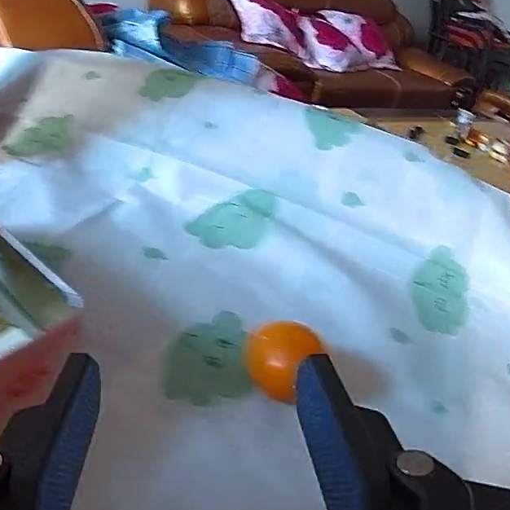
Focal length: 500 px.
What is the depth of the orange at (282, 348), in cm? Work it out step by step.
Physical span ≈ 3.3 cm
Edge pixels: (258, 387), (298, 323)
Span in pixels = √((298 − 258)² + (387 − 323)²) = 75 px
Depth = focal length × physical span ÷ span in pixels = 500 × 3.3 ÷ 75 = 22.0 cm
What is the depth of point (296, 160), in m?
0.351
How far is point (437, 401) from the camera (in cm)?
22.4
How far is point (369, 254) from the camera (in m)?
0.317
